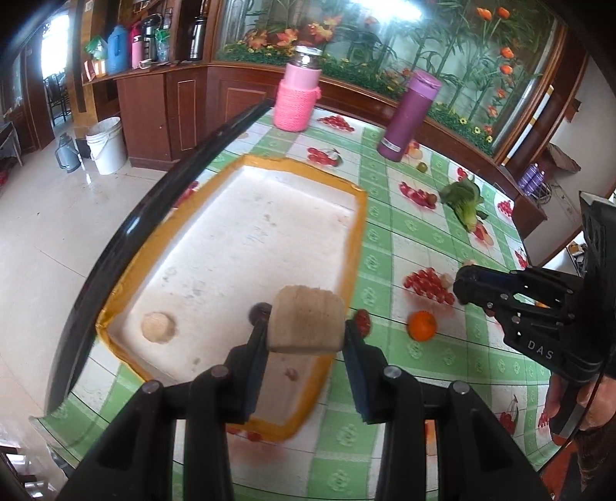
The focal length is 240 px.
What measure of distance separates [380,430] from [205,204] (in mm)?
316

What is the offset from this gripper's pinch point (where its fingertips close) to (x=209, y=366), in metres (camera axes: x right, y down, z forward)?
(-0.082, 0.053, 0.050)

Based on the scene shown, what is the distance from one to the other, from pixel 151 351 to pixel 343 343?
0.18 m

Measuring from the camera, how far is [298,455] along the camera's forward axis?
0.16m

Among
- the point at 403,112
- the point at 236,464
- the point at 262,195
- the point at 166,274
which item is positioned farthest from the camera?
the point at 403,112

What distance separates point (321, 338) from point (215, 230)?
0.21m

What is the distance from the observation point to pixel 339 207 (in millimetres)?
323

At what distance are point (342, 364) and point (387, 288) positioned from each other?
11.1 centimetres

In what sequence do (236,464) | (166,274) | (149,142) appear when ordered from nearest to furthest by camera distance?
(236,464)
(166,274)
(149,142)

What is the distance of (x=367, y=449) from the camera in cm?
16.7

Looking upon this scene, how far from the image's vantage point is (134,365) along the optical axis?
0.451 ft

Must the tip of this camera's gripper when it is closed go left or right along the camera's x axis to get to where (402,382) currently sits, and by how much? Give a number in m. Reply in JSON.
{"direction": "right", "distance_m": 0.034}

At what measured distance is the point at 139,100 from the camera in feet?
2.84

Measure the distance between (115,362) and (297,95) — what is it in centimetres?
48.6

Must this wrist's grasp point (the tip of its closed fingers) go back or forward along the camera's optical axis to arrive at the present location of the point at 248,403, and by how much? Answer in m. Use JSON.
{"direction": "back", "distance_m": 0.063}

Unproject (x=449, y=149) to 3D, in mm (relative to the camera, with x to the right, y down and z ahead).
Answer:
(826, -657, 1040)

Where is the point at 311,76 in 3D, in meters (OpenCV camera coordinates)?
(0.013, -0.347, 0.333)

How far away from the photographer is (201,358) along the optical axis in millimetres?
183

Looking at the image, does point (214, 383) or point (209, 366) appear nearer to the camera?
point (214, 383)

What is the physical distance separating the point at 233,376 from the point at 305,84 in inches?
18.22

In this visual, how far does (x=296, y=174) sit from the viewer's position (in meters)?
0.31

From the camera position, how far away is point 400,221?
0.35 metres

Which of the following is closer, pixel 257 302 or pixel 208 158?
pixel 257 302

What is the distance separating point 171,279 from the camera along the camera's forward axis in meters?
0.21

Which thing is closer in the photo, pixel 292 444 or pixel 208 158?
pixel 292 444

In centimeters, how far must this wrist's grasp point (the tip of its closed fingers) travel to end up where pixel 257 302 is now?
10.6

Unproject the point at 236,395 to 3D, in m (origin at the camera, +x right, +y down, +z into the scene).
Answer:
(-0.022, 0.043, 0.067)
